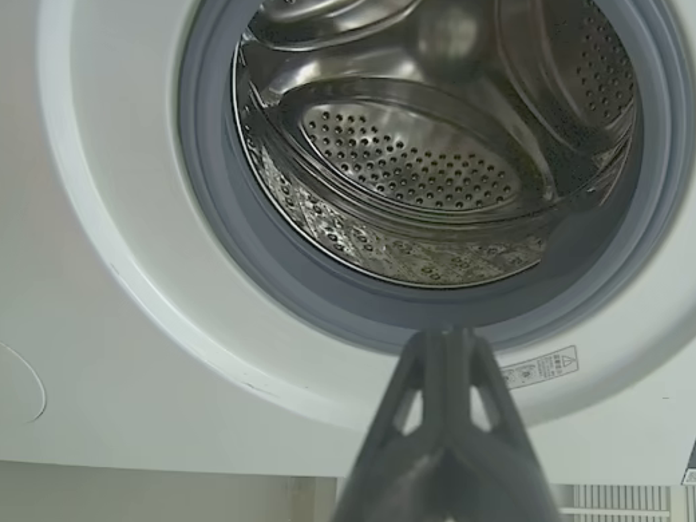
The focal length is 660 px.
est. distance the spot at pixel 240,205 to the spot at pixel 612,269 (centimetres) = 27.6
camera-nearest of the spot at pixel 66,19 and the spot at pixel 371,320 = spot at pixel 66,19
camera proximity the spot at pixel 612,269 vs the spot at pixel 204,510 = spot at pixel 612,269
spatial distance the spot at pixel 371,320 to the spot at pixel 66,19 (centimetres) = 28.8
camera-to-spot at pixel 240,205 distance (centimetres) = 50.1
the spot at pixel 89,93 to the spot at pixel 204,510 dist (centimetres) = 97.2
depth to the spot at pixel 660,379 (centimetres) = 48.5
depth reading for the spot at pixel 89,93 (centimetres) = 47.2
